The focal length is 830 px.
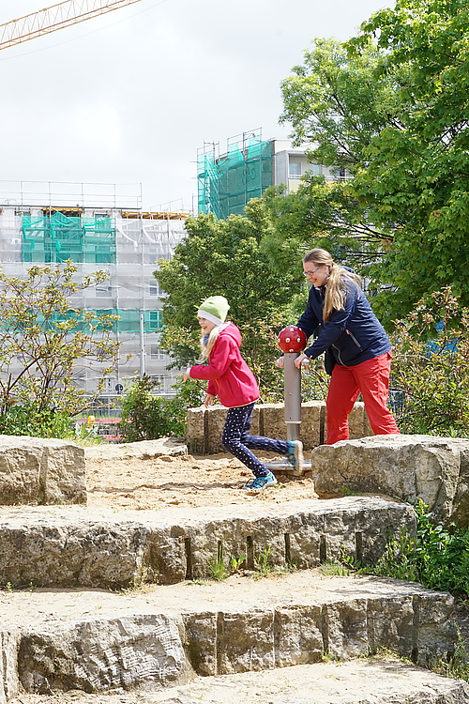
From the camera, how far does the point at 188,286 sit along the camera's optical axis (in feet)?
110

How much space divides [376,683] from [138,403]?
7140 mm

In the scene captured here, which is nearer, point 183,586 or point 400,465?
point 183,586

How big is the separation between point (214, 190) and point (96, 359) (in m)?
41.1

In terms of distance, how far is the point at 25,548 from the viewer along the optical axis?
3820mm

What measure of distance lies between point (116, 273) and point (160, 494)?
151 feet

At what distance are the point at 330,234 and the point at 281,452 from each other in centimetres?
2032

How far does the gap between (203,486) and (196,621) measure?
97.7 inches

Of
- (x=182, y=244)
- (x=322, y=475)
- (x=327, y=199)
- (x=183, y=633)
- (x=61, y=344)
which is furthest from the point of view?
(x=182, y=244)

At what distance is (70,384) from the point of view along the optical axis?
419 inches

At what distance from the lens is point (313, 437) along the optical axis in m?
7.33

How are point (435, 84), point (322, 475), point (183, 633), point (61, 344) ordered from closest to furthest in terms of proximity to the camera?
point (183, 633) < point (322, 475) < point (61, 344) < point (435, 84)

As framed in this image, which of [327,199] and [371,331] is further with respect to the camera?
[327,199]

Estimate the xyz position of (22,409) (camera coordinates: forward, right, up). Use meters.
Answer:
(9.51, -2.44, -0.66)

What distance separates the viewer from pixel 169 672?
340cm

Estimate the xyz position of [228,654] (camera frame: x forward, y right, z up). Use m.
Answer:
(3.55, -0.03, -1.30)

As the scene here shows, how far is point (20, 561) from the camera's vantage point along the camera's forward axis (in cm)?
382

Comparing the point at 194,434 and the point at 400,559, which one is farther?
the point at 194,434

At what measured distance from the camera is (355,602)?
12.4 feet

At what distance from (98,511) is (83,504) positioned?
1.76ft

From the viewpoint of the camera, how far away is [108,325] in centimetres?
1130

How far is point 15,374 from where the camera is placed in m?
44.6

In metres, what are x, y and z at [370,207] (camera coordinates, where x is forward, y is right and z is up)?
(21.22, 3.50, 3.69)
